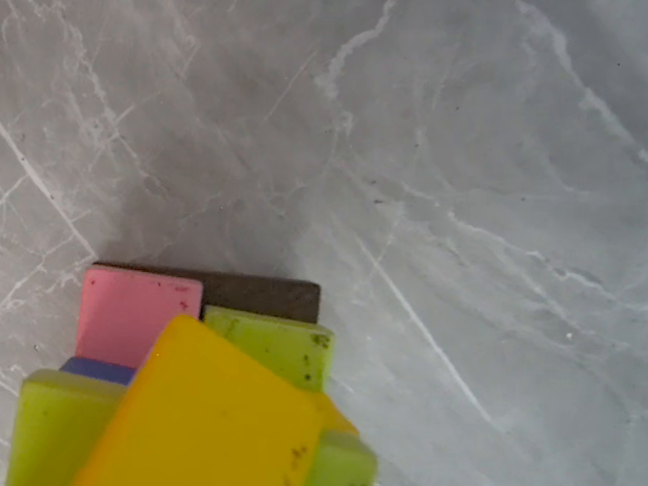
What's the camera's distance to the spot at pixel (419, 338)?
Close to 8.0 in.
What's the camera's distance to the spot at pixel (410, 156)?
Close to 7.9 in.
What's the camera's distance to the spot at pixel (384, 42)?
Close to 7.8 in.
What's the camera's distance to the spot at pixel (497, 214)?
Close to 8.1 in.
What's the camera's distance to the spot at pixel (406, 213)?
Close to 7.9 in.
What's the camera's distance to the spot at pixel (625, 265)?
Close to 8.4 in.
